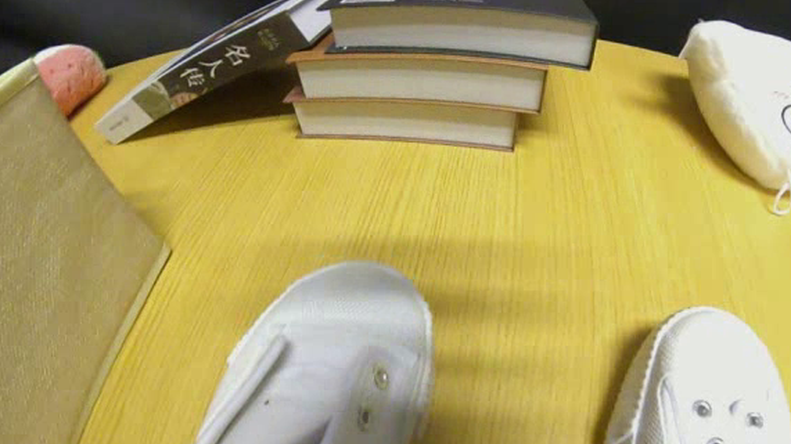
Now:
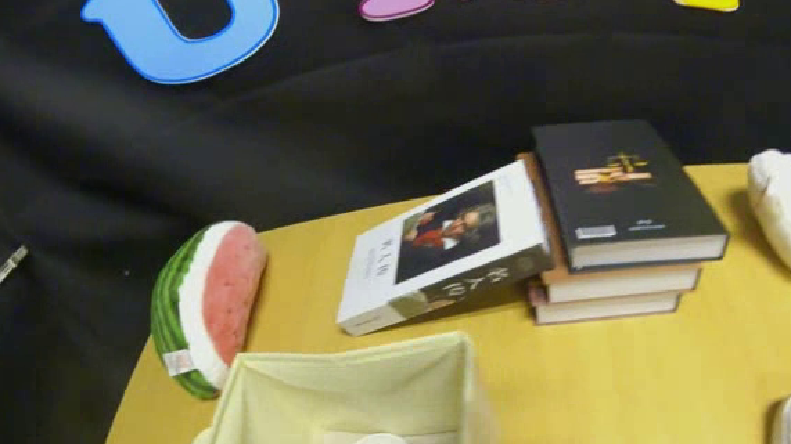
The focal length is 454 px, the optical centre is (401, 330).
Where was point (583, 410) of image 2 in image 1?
[292, 251]
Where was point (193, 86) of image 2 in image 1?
out of view
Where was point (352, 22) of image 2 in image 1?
out of view
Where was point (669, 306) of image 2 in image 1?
[503, 140]
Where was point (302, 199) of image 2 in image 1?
[169, 39]
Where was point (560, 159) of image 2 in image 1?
out of view
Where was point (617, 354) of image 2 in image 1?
[386, 188]
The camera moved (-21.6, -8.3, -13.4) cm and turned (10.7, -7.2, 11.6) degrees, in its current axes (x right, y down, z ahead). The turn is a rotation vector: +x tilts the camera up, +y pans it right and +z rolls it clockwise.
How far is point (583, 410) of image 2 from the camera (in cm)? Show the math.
Match in image 1: (292, 251)
Lens distortion: too large to triangulate
Depth ~ 41.5 cm
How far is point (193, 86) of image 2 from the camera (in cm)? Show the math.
Match in image 1: out of view, so can't triangulate
Depth ~ 59.2 cm
